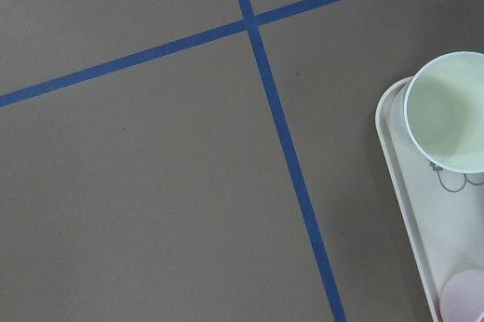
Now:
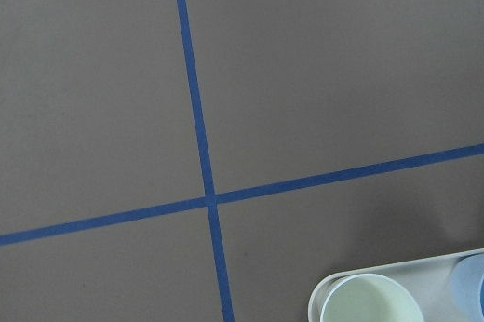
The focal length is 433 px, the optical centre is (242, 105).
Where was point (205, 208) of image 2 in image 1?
[245, 32]
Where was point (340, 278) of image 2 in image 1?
[409, 83]
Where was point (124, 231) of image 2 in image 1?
[157, 67]
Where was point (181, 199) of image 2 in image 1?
[216, 25]
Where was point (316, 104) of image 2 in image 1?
out of view
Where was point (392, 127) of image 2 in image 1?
out of view
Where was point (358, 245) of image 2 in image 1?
[425, 48]
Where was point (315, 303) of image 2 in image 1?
[382, 115]
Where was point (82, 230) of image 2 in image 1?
[110, 72]
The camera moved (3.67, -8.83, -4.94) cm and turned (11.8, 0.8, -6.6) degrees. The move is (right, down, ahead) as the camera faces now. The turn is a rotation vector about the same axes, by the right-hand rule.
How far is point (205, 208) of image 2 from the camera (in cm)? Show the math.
Same point in image 1: (245, 32)
Lens distortion: small
Corrected for the turn = (245, 32) rotated by (-11.8, -0.8, 6.6) degrees = (242, 122)
Disparity in y = 122 − 208 = -86 px
Pixels from centre = 122 − 105 = 17 px
Depth = (focal length × move down − pixels from centre × move ahead) ÷ disparity = (433 × (-8.83) − 17 × (-4.94)) ÷ (-86) = (-3823.39 − (-83.98)) ÷ (-86) = -3739.41 ÷ (-86) = 43.5 cm
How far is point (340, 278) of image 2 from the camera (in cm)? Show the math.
Same point in image 1: (409, 83)
Lens distortion: small
Corrected for the turn = (409, 83) rotated by (-11.8, -0.8, 6.6) degrees = (401, 192)
Disparity in y = 192 − 278 = -86 px
Pixels from centre = 192 − 105 = 87 px
Depth = (focal length × move down − pixels from centre × move ahead) ÷ disparity = (433 × (-8.83) − 87 × (-4.94)) ÷ (-86) = (-3823.39 − (-429.78)) ÷ (-86) = -3393.61 ÷ (-86) = 39.5 cm
